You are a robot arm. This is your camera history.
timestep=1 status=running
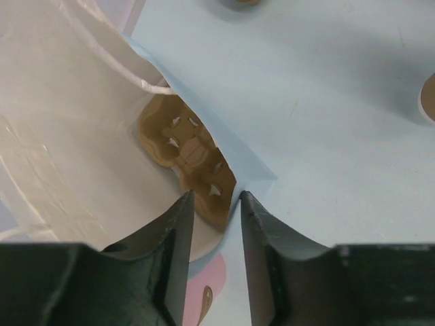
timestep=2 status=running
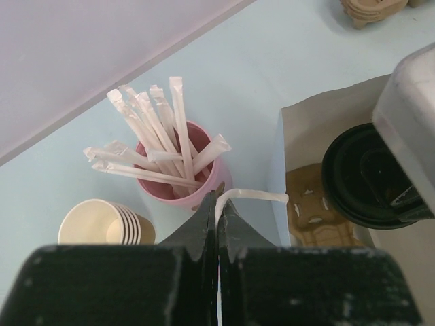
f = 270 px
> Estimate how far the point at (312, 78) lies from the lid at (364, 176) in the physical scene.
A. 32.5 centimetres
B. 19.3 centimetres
A. 32.5 centimetres
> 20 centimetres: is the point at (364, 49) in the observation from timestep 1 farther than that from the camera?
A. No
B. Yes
B. Yes
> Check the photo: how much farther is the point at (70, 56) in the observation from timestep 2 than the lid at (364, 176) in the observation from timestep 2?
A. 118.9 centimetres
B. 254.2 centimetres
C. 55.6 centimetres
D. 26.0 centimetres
D. 26.0 centimetres
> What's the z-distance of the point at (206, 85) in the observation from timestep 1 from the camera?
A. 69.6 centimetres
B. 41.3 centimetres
B. 41.3 centimetres
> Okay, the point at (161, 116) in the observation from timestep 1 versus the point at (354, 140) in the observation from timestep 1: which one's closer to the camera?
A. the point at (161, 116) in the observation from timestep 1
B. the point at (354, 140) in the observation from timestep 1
B. the point at (354, 140) in the observation from timestep 1
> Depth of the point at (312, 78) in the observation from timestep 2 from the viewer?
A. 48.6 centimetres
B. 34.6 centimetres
A. 48.6 centimetres
